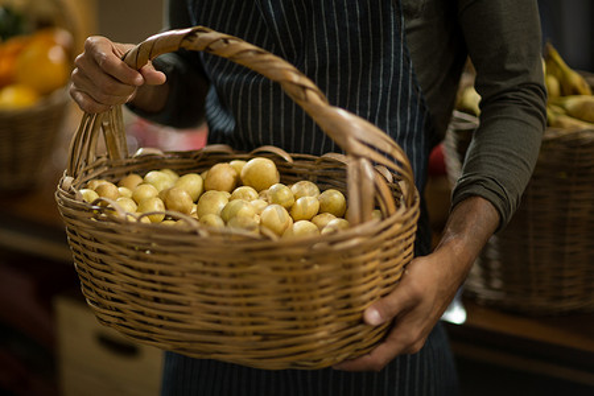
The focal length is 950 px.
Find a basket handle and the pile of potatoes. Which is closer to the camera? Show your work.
Basket handle: at (305, 95), depth ≈ 106.6 cm
Pile of potatoes: at (225, 199), depth ≈ 124.8 cm
Depths: 106.6 < 124.8
Closer: basket handle
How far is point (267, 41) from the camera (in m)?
1.387
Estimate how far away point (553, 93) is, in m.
1.715
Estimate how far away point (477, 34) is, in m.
1.303
